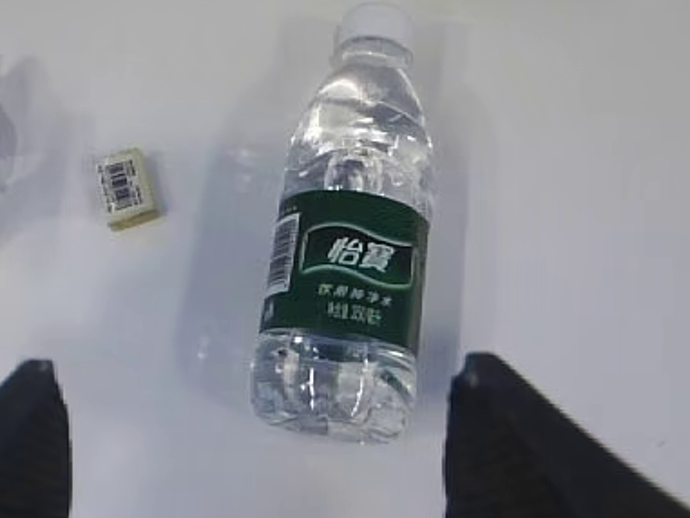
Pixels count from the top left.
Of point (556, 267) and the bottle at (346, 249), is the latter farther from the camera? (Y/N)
N
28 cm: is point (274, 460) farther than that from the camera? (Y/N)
Y
